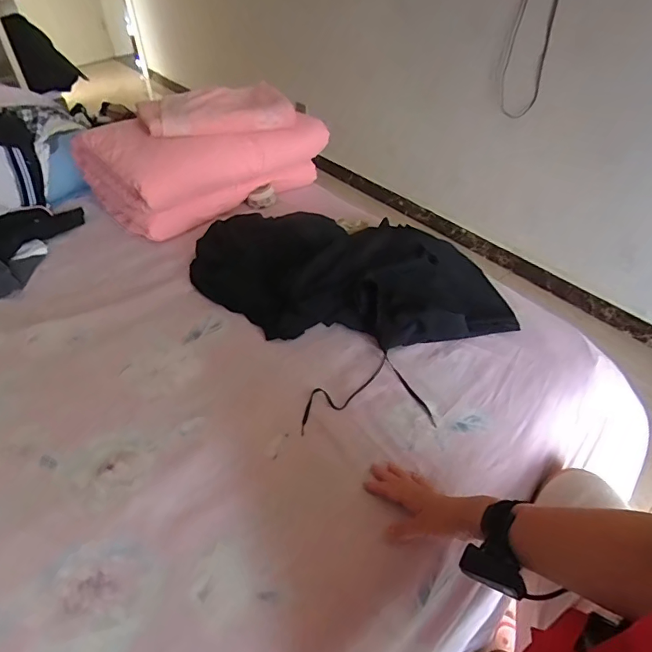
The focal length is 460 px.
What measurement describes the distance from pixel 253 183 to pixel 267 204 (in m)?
0.072

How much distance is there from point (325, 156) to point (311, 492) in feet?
7.261

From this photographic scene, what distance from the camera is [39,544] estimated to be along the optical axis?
2.037 ft

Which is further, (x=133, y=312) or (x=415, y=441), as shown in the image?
(x=133, y=312)

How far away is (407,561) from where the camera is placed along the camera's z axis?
0.644 metres

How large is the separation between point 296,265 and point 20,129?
3.020 ft

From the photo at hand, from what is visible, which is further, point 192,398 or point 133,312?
point 133,312

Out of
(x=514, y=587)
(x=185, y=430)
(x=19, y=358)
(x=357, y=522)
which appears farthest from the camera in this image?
(x=19, y=358)

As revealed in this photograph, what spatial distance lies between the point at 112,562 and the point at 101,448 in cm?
17.9

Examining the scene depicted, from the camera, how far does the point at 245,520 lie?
25.51 inches

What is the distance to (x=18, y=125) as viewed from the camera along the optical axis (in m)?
1.266

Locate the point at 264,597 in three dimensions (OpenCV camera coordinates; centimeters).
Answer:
(-7.8, 34.3, 58.5)

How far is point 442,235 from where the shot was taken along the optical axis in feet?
7.153

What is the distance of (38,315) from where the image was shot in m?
0.934

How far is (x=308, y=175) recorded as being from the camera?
1361 millimetres

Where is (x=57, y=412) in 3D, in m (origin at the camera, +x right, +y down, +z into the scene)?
(-0.447, 0.143, 0.768)

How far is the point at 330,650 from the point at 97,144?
3.790ft

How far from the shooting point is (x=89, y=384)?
0.807 m

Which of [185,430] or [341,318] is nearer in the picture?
[185,430]

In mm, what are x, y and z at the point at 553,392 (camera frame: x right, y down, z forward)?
(415, 121, 843)

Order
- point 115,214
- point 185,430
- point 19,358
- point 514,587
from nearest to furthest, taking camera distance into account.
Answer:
1. point 514,587
2. point 185,430
3. point 19,358
4. point 115,214

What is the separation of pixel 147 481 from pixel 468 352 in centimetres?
58.9

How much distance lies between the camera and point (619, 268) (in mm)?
1556
